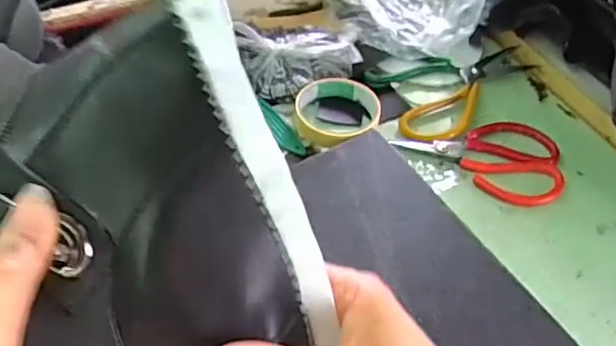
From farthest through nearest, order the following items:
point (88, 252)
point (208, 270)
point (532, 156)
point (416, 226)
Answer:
1. point (532, 156)
2. point (416, 226)
3. point (208, 270)
4. point (88, 252)

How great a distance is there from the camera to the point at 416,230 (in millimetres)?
466

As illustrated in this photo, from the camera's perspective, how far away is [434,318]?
0.420 metres

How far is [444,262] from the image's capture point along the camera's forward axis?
0.448 metres

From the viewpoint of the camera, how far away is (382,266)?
0.442 metres

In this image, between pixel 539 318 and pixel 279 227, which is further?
pixel 539 318

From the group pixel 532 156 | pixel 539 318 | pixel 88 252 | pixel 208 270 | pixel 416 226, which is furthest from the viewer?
pixel 532 156

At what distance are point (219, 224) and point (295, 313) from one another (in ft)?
0.173

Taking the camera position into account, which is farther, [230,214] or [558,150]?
[558,150]

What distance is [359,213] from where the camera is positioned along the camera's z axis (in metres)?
0.479

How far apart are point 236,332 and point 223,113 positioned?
9.1 cm

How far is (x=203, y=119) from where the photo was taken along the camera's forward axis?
0.231m

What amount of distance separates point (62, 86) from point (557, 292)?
0.413 metres

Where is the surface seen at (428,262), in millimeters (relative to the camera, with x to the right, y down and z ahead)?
(96, 71, 447)

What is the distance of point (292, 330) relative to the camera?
24.9 centimetres

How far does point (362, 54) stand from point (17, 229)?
0.471 m

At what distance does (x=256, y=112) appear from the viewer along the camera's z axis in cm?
23.2

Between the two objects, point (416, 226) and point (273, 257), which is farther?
point (416, 226)

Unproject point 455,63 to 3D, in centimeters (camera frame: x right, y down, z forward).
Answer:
(16.3, -12.0, 62.2)

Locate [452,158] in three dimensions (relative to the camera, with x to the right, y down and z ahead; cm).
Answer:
(14.1, -1.4, 55.0)

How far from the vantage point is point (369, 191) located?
0.493 m

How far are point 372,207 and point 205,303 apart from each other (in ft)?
0.883

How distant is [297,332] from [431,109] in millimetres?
376
